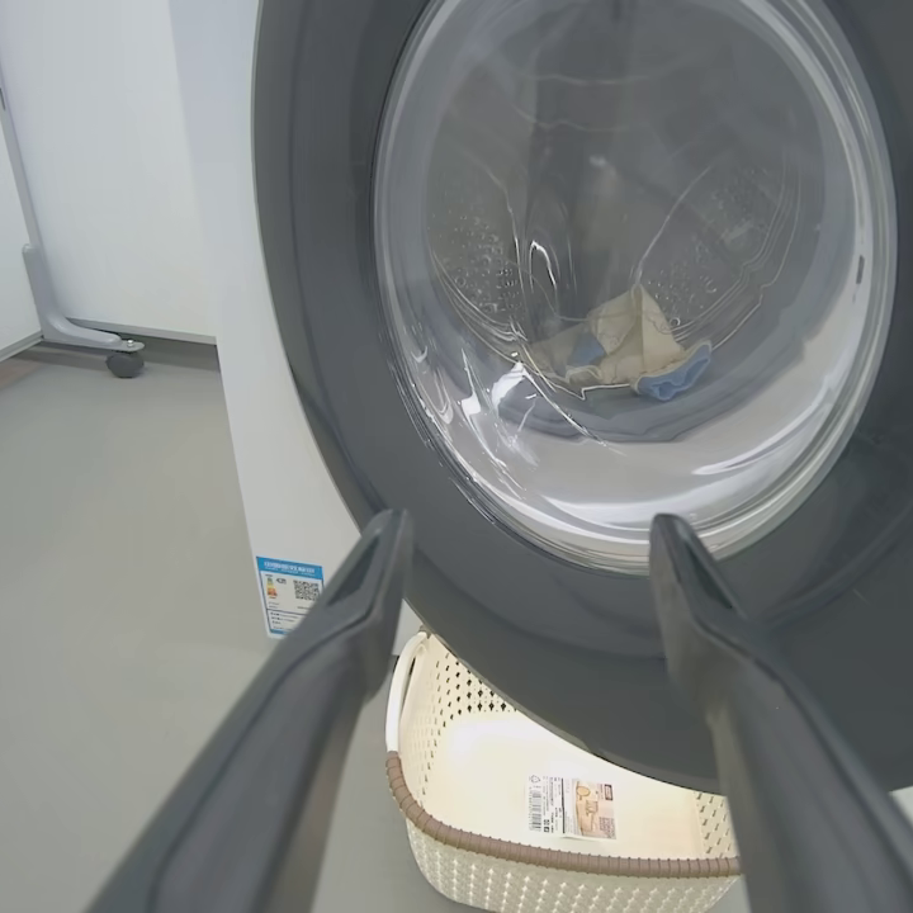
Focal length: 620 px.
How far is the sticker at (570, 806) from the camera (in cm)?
54.8
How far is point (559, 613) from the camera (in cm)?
33.8
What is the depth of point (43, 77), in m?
0.92
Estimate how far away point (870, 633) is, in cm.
21.6
